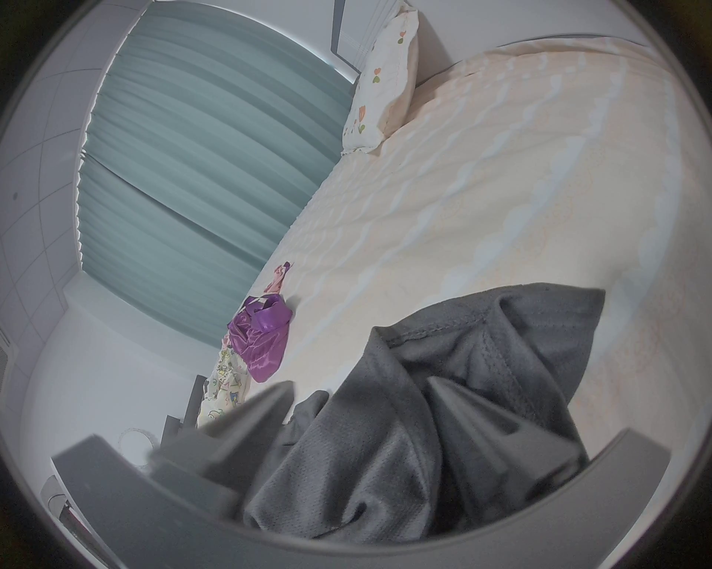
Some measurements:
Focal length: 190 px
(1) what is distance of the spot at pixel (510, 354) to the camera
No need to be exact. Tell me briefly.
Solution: I'd say 6 cm.
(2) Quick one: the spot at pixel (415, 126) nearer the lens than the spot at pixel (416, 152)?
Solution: No
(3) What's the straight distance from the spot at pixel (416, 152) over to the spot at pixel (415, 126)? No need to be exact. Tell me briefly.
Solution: It comes to 13 cm.
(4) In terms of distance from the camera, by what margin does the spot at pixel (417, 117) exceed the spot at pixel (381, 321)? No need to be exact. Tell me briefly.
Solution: Estimated 17 cm.
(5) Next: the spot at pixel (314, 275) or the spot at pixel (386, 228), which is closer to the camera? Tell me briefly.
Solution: The spot at pixel (386, 228) is nearer the lens.
